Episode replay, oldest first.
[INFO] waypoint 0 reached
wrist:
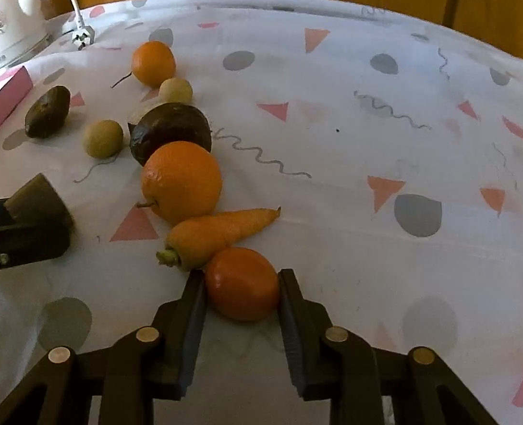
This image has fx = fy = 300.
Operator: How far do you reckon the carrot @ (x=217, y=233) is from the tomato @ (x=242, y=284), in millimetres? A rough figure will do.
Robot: 27
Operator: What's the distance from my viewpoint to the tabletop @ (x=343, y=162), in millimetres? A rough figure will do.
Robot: 171
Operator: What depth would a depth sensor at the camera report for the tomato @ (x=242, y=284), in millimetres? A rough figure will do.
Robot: 107
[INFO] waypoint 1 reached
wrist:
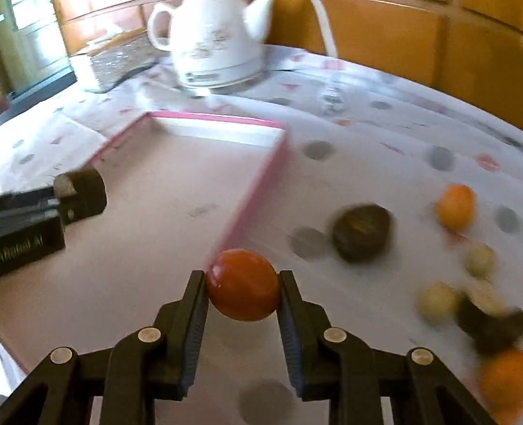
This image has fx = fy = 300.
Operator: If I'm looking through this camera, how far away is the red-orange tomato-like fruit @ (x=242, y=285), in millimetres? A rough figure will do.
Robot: 107
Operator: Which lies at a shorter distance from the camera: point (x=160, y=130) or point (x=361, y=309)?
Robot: point (x=361, y=309)
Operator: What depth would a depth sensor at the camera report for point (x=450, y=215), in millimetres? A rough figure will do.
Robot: 212
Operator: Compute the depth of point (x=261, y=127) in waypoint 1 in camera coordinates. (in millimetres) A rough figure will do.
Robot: 294
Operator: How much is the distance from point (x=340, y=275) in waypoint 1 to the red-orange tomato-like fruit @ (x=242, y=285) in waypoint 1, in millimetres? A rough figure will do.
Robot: 115
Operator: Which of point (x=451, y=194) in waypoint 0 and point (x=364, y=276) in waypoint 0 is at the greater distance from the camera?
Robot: point (x=451, y=194) in waypoint 0
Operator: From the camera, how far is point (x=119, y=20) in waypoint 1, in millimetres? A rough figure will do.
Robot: 726
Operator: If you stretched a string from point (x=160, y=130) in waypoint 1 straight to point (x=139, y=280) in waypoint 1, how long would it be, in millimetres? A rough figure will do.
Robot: 215
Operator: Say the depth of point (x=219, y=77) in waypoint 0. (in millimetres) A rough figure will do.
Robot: 231
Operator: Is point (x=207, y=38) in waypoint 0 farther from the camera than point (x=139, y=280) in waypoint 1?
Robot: yes
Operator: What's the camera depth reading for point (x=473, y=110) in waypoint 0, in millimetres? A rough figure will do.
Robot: 212
